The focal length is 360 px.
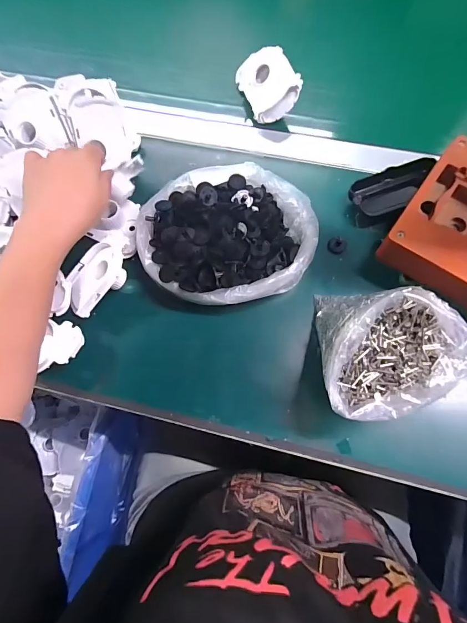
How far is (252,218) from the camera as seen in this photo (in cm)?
40.3

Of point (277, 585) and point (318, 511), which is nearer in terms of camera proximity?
point (277, 585)

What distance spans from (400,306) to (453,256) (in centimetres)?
8.9

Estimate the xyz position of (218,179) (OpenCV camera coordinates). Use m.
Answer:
(-0.017, -0.151, 0.407)

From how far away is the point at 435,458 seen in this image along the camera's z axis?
0.35 meters

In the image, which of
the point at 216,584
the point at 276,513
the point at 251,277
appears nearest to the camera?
the point at 216,584

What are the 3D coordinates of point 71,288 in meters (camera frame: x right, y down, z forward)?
(-0.183, -0.026, 0.401)

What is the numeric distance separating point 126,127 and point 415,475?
1.680 ft

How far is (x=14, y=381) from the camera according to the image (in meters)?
0.29

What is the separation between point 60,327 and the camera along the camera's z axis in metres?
0.38

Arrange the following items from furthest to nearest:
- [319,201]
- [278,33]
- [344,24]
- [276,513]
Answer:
[278,33], [344,24], [319,201], [276,513]

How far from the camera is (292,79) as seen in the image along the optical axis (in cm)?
44.0

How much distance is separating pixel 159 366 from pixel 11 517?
0.618ft

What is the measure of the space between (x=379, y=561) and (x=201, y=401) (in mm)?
205

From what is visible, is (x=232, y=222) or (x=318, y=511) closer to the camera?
(x=318, y=511)

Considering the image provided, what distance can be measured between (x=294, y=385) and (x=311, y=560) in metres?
0.16

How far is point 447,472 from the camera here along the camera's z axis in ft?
1.13

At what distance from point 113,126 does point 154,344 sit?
0.28 meters

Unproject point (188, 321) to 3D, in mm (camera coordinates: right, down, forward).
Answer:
(-52, 12, 406)

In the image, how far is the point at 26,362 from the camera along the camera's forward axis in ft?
0.99

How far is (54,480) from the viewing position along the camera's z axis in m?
0.68

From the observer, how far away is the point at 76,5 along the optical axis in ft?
4.46

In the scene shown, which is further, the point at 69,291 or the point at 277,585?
the point at 69,291
